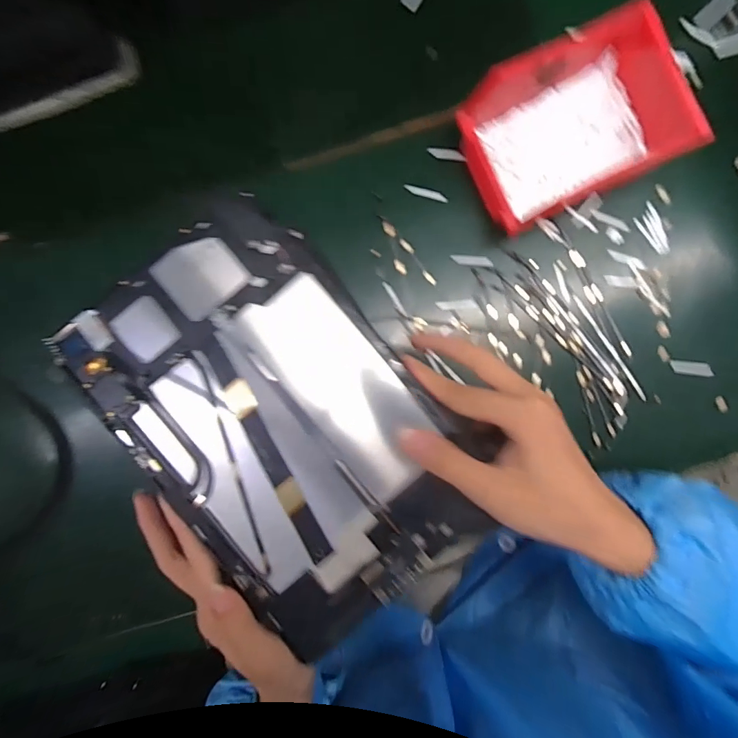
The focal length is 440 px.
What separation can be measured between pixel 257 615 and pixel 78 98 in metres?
0.448

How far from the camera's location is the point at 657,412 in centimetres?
37.6

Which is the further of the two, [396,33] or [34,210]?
[34,210]

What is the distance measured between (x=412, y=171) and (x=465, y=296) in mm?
120

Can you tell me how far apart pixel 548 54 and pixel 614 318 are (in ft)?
0.694

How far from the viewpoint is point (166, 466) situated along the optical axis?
0.252 m

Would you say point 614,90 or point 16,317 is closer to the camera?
point 614,90

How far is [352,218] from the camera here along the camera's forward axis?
381 mm

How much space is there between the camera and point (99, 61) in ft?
1.339

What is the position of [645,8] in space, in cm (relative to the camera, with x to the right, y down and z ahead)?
(19.3, -25.2, 30.6)

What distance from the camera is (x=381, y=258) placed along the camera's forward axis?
38.5 centimetres

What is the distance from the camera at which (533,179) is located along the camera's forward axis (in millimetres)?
362

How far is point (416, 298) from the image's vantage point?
38.7 centimetres

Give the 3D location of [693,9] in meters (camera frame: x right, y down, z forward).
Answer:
(0.275, -0.305, 0.372)

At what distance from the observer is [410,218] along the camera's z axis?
1.274ft

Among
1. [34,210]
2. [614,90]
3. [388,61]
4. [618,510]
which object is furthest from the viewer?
[34,210]

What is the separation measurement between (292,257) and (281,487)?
0.133 metres

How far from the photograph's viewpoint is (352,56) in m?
0.380

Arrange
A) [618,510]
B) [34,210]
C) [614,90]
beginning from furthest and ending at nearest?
[34,210]
[614,90]
[618,510]

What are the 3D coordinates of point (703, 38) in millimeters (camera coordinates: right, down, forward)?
(284, -281, 373)

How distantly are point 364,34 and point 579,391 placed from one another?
0.358 m

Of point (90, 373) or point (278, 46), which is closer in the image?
point (90, 373)

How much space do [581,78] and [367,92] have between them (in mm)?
178
